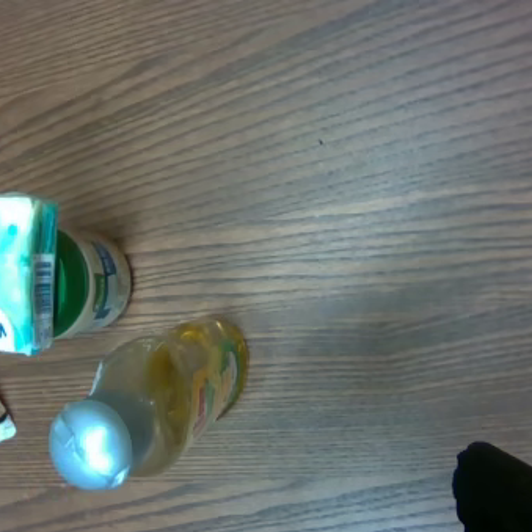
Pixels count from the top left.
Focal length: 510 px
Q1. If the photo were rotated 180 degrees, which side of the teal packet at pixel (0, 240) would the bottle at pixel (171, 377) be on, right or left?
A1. left

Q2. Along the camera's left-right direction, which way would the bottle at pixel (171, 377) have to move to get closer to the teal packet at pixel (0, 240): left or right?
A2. left

